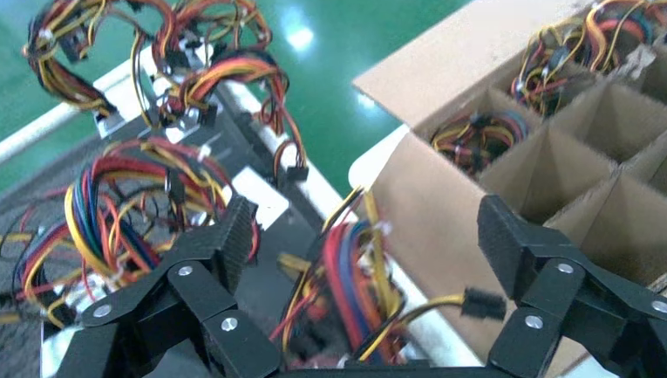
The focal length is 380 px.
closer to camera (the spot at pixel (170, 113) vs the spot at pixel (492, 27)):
spot at pixel (170, 113)
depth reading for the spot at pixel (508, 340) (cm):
8.1
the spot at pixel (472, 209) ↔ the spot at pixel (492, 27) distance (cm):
26.1
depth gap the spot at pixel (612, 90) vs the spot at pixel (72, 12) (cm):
5.8
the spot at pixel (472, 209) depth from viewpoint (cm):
34.4
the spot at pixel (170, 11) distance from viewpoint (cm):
38.4
